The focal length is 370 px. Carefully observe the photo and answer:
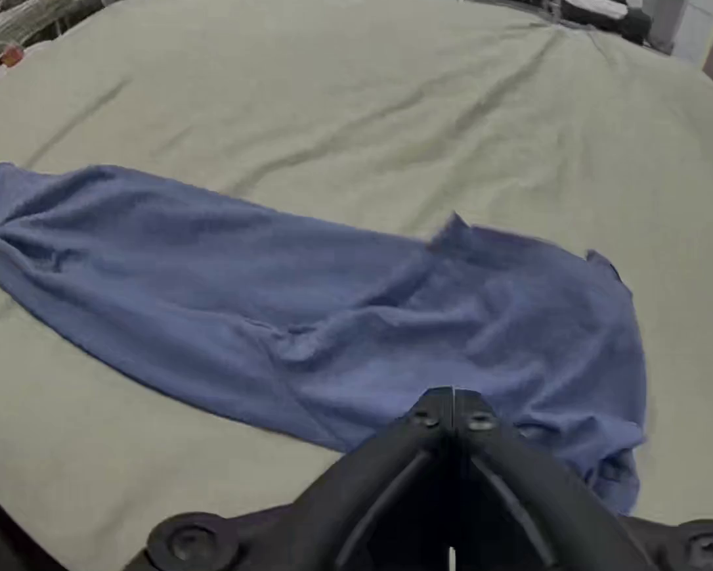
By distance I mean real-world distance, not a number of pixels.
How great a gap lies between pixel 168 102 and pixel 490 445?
50.4cm

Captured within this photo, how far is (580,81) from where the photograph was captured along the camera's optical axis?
45.4cm

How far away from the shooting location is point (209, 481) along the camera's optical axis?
0.611 feet

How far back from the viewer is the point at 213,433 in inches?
7.96

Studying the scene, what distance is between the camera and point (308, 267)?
0.849ft

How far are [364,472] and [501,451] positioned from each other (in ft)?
0.102

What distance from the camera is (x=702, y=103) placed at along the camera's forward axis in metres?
0.448

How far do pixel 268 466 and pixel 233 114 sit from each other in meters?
0.353

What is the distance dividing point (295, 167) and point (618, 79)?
22.97 inches

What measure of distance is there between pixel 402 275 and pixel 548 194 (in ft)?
0.560

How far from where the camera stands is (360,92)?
0.405 m

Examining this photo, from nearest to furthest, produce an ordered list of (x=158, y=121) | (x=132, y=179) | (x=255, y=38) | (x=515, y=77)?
(x=132, y=179), (x=158, y=121), (x=515, y=77), (x=255, y=38)

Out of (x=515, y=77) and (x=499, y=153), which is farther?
(x=515, y=77)

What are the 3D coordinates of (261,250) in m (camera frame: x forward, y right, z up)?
(0.268, -0.069, 0.023)

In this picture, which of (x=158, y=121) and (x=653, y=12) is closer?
(x=158, y=121)

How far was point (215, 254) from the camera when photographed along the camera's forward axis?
0.268m

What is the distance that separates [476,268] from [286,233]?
0.138m

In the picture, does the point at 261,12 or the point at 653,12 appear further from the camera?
the point at 653,12

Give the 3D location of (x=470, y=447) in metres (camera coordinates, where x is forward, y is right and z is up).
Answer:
(0.081, 0.025, -0.039)

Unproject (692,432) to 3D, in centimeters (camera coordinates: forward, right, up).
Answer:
(16.8, 21.2, -11.2)

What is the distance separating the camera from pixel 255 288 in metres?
0.250

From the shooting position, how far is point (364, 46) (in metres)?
0.497

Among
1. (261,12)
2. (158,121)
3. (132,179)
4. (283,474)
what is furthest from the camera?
(261,12)
